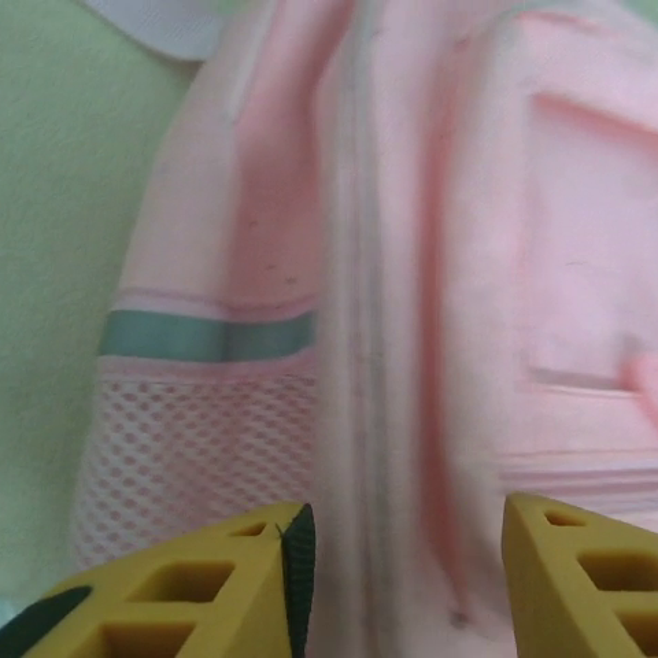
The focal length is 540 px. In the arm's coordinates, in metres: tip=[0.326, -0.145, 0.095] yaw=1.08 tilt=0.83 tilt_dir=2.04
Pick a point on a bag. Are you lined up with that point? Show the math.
Bag: at (409, 161)
Where the gripper would land if lowered vertically: (391, 517)
Error right in the picture ≈ 0.005 m
Error up in the picture ≈ 0.072 m
Picture right, in the arm's axes = (cos(yaw), sin(yaw)) = (cos(1.08), sin(1.08)) = (0.471, 0.882)
Picture up, in the arm's axes = (-sin(yaw), cos(yaw)) = (-0.882, 0.471)
Move = error right × picture right + error up × picture up = 0.005 × (0.471, 0.882) + 0.072 × (-0.882, 0.471) = (-0.061, 0.038) m
New position = tip + move = (0.326, -0.145) + (-0.061, 0.038) = (0.265, -0.107) m
Length of the move = √((-0.061)² + 0.038²) = 0.072 m
Lined up (within 0.02 m)? 0.072 ≥ 0.02, so no
